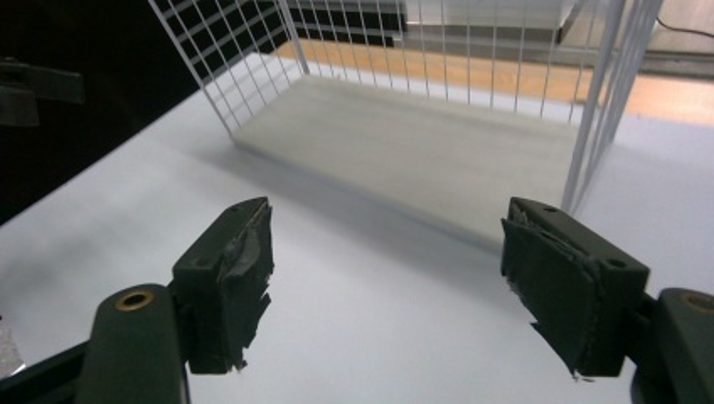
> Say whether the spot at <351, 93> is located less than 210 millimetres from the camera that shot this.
No.
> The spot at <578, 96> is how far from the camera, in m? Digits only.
0.369
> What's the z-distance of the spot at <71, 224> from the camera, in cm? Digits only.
44.7
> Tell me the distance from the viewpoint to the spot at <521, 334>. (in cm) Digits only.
24.4
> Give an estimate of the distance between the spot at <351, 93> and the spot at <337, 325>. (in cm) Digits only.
30.2
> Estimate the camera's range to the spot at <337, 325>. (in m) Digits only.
0.281
